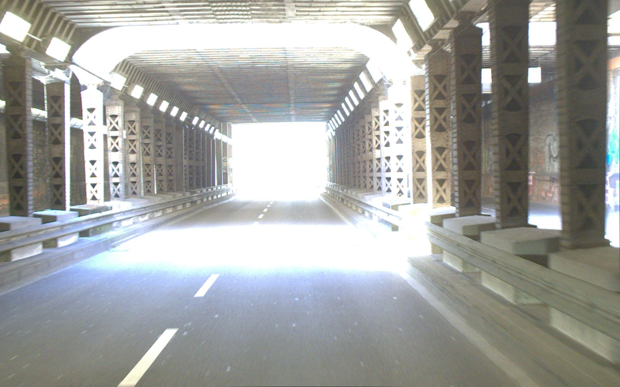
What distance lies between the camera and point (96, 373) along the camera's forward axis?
874 cm

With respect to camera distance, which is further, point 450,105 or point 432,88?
point 432,88

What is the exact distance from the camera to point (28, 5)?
63.2 feet

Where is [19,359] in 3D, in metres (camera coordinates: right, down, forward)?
(-2.48, 1.45, 9.51)

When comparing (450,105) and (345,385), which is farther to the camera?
(450,105)

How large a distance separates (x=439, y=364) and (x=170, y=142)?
110 feet

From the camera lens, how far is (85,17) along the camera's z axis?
72.7ft

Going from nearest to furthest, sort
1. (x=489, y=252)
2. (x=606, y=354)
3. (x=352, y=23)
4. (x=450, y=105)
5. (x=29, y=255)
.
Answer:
1. (x=606, y=354)
2. (x=489, y=252)
3. (x=29, y=255)
4. (x=450, y=105)
5. (x=352, y=23)

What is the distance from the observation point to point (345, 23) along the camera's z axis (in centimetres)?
2387

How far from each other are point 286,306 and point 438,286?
8.07ft

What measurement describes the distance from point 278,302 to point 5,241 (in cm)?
532

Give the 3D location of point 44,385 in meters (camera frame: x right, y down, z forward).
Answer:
(-1.96, 1.45, 8.23)

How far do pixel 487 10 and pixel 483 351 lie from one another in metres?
7.78

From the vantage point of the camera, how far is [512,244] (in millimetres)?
11679

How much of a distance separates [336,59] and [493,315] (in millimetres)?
21310

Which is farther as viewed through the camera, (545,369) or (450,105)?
(450,105)

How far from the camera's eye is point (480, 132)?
668 inches

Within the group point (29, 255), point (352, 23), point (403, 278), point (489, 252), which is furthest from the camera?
point (352, 23)

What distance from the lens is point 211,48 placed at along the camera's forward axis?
28177 mm

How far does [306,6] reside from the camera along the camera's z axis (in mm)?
21432

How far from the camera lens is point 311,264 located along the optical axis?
18974 millimetres

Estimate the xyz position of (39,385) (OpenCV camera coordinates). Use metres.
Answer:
(-2.01, 1.46, 8.27)

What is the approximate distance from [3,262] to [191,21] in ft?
25.0
